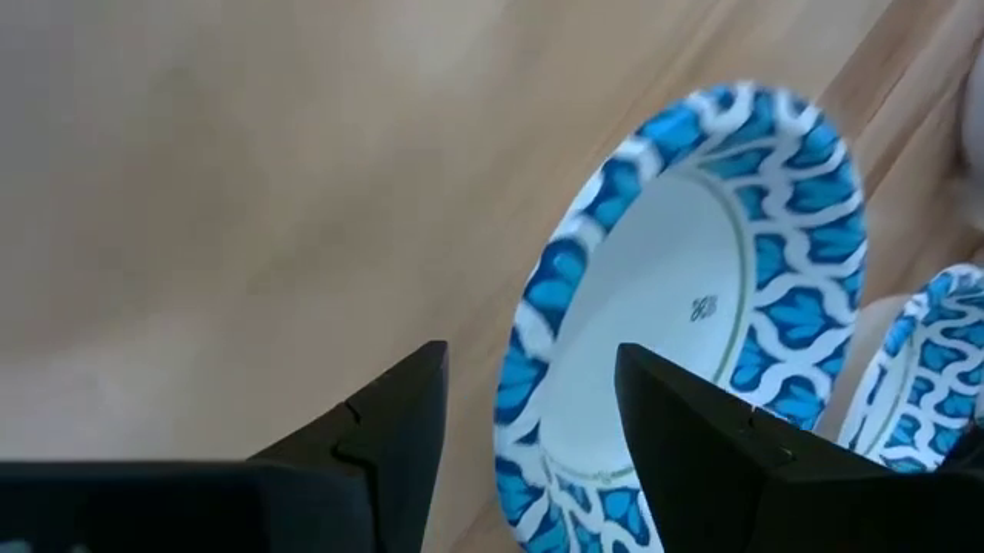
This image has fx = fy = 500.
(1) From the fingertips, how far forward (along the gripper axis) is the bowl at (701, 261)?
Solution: ~0.104 metres
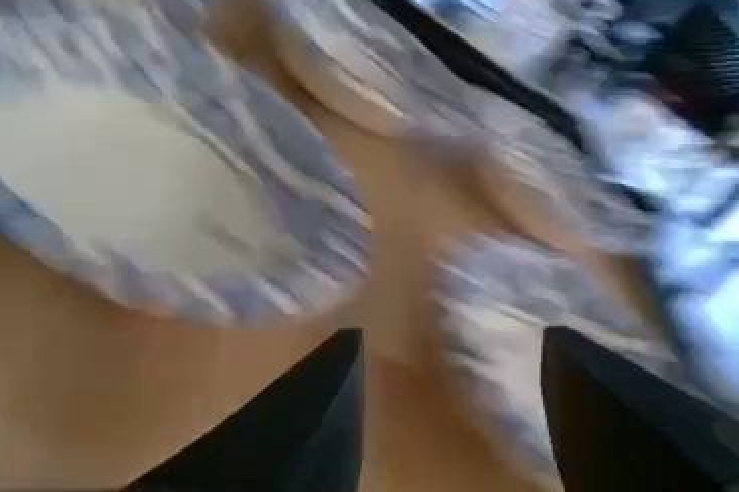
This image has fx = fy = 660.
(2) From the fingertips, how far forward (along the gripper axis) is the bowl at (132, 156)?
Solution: ~0.193 metres
